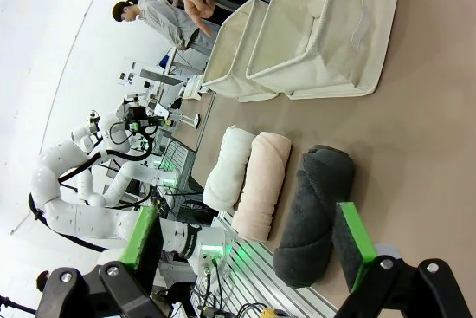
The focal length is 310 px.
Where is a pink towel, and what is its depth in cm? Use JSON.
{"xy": [252, 218], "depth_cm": 58.7}
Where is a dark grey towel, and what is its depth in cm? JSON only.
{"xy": [325, 172], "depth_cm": 41.9}
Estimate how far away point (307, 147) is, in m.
0.588
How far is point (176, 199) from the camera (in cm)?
214.0
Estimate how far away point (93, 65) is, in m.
4.176
